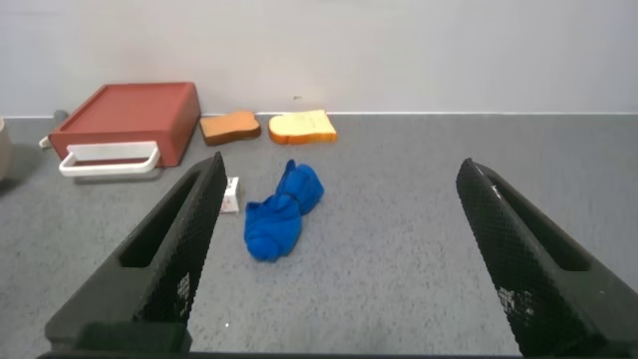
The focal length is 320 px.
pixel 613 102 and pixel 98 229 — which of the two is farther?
pixel 613 102

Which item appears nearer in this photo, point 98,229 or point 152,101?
point 98,229

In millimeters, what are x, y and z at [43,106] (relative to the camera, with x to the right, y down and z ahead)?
(-627, -176, 734)

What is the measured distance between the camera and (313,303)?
385 millimetres

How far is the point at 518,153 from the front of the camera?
652mm

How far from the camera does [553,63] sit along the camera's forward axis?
72.1 cm

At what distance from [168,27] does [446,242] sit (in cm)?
65.3

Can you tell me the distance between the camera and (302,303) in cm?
38.5

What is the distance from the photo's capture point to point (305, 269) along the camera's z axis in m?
0.425

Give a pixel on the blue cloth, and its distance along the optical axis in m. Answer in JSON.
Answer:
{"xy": [284, 208], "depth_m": 0.441}

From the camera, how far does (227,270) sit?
422 mm

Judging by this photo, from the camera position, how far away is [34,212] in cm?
50.5

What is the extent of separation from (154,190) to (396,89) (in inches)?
21.68

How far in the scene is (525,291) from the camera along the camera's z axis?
83 mm

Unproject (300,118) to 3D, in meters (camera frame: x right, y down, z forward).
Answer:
(-0.035, -0.142, 0.713)

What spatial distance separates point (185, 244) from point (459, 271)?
416mm

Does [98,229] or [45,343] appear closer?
[45,343]

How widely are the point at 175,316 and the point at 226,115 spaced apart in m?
0.676
